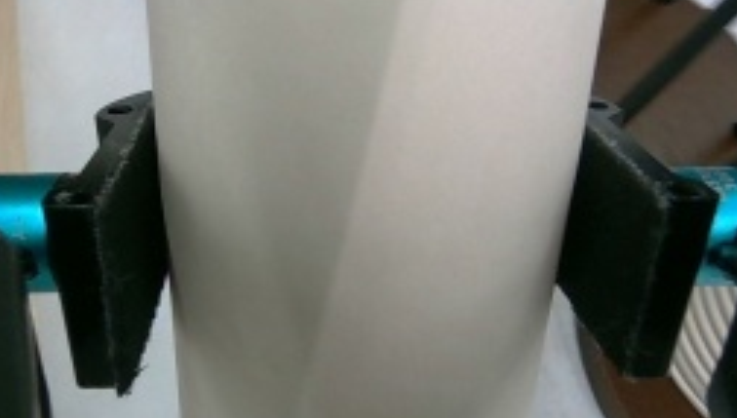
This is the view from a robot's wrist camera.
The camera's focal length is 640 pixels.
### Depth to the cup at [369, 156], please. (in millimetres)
69 millimetres.

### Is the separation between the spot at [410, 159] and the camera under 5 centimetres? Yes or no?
No.

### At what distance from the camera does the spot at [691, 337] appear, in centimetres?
18 centimetres.

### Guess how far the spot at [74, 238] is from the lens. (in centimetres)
7 centimetres.

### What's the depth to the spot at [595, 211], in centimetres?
9 centimetres.

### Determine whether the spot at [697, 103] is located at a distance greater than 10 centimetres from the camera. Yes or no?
Yes.

